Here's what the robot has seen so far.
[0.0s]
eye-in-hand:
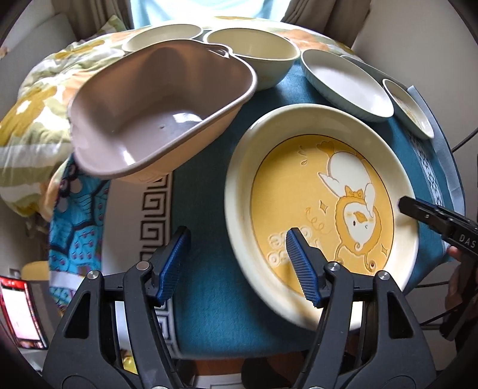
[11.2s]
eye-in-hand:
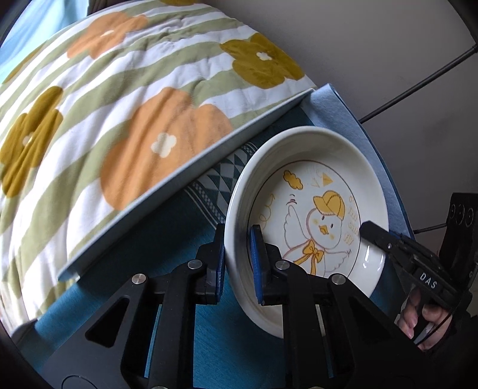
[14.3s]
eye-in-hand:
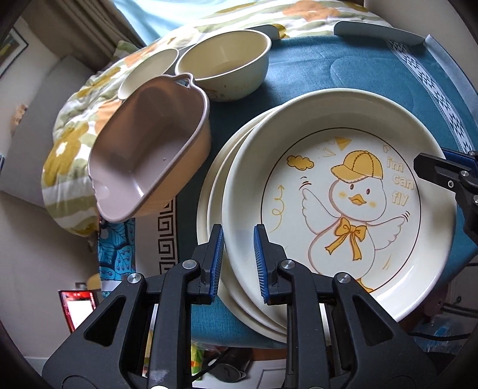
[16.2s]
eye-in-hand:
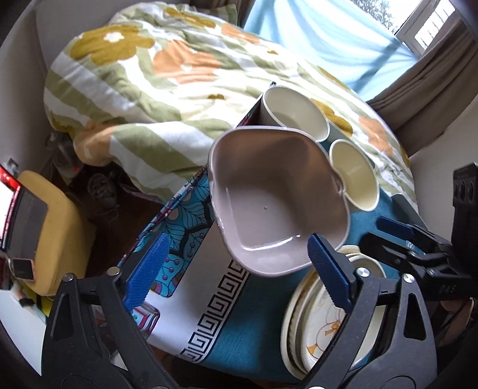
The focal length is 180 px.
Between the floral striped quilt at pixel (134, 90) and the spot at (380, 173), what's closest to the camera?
The closer one is the floral striped quilt at pixel (134, 90).
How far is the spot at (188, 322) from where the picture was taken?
Somewhere near 15.4 cm.
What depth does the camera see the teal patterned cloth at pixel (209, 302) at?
Estimated at 17.1 cm.
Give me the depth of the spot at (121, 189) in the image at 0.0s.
Somewhere near 15.6 cm.
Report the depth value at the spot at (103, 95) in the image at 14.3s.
About 68.7 cm from the camera.
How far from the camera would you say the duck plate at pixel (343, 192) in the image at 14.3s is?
13.1 cm, roughly.
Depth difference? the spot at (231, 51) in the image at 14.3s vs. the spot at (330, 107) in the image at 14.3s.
The spot at (231, 51) in the image at 14.3s is 6.5 cm farther back.
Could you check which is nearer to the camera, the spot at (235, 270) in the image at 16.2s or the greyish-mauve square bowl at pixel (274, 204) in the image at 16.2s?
The spot at (235, 270) in the image at 16.2s, it seems.
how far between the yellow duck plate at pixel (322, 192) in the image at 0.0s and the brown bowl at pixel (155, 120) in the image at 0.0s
Best guess: 19.5 cm.
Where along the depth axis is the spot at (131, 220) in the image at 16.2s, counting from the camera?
It's about 80.6 cm away.
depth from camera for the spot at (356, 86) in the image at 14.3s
Its depth is about 17.5 cm.
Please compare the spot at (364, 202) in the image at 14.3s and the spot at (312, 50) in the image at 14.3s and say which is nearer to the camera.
The nearer one is the spot at (364, 202) in the image at 14.3s.
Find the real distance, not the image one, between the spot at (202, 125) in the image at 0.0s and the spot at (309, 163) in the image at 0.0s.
I get 11.7 cm.
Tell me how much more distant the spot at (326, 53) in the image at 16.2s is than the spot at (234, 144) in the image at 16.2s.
Looks like 76.6 cm.
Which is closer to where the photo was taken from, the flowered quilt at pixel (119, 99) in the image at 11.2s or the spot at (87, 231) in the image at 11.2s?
The spot at (87, 231) in the image at 11.2s is closest.
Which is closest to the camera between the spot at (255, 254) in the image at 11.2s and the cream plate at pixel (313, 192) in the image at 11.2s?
That would be the spot at (255, 254) in the image at 11.2s.
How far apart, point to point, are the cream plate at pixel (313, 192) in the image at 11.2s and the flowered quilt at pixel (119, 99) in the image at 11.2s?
40.9 cm or so.
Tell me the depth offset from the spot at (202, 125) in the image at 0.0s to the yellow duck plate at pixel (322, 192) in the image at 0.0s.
I'd say 6.2 cm.
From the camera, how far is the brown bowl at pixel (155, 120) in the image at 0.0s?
Roughly 18.5 cm.
